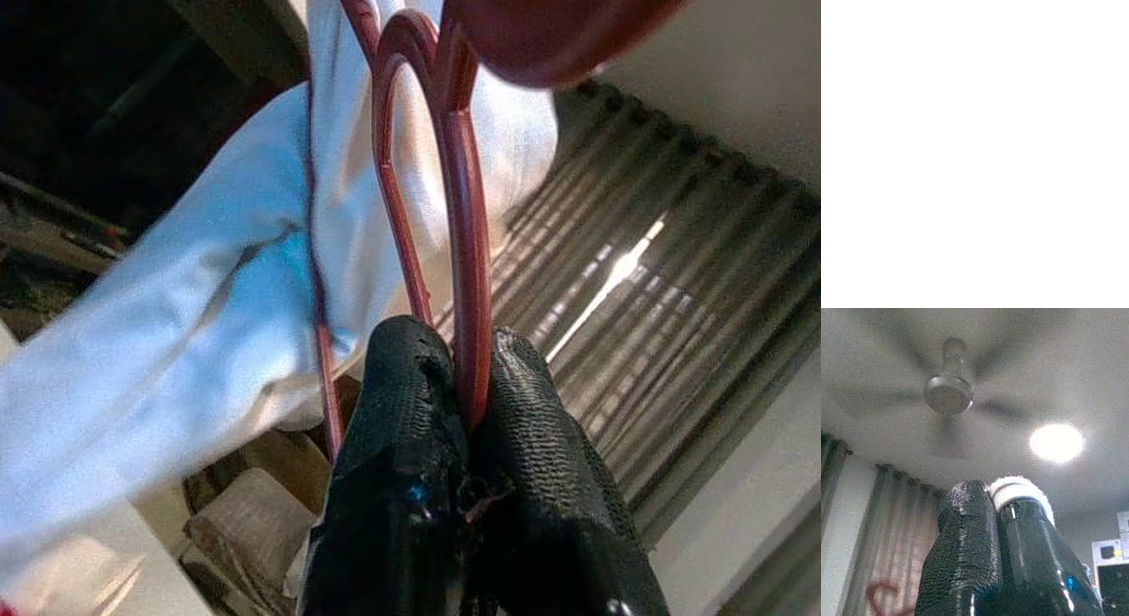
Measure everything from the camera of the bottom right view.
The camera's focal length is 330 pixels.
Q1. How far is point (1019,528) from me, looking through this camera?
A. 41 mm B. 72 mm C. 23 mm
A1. B

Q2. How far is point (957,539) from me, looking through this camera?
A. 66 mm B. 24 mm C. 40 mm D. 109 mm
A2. A

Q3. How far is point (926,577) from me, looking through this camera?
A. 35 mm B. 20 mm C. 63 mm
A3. C

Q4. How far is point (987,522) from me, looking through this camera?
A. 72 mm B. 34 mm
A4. A

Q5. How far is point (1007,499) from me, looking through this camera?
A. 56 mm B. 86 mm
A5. B

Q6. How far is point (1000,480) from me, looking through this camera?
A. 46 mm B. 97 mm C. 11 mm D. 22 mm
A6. B

